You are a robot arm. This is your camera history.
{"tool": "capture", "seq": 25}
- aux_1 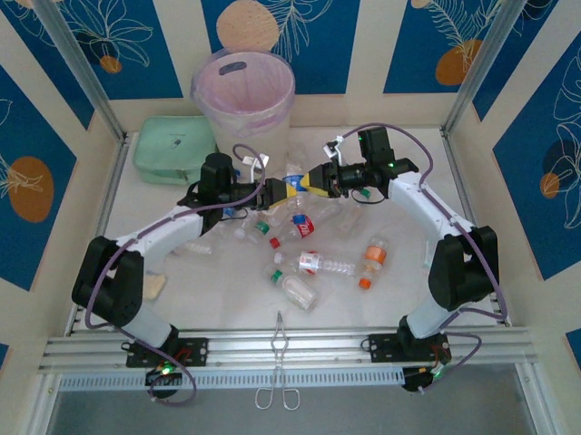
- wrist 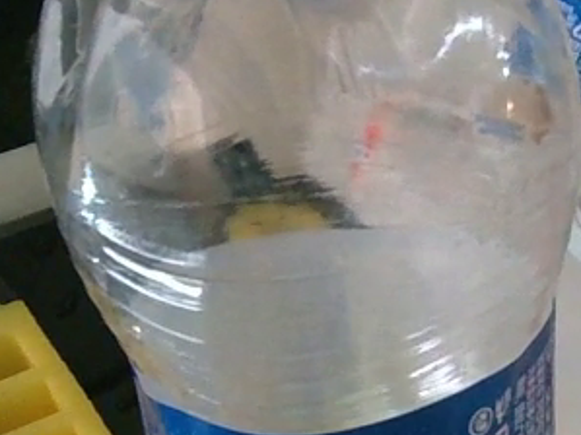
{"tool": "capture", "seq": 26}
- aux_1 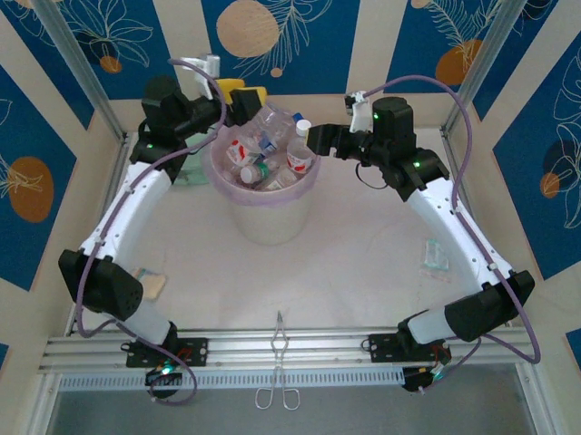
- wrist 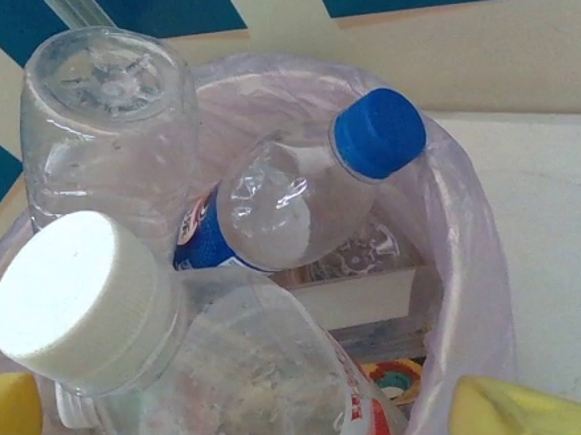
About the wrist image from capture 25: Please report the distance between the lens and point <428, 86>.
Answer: Approximately 8.3 cm.
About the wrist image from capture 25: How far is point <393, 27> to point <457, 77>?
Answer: Approximately 0.9 cm.
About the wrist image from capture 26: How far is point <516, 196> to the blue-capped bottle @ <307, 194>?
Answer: Approximately 36.1 cm.
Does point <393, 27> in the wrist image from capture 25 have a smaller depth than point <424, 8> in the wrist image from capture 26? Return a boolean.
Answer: True
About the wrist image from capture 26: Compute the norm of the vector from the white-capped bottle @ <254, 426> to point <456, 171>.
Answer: Approximately 11.7 cm.
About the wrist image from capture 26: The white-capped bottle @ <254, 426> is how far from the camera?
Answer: Approximately 12.5 cm.
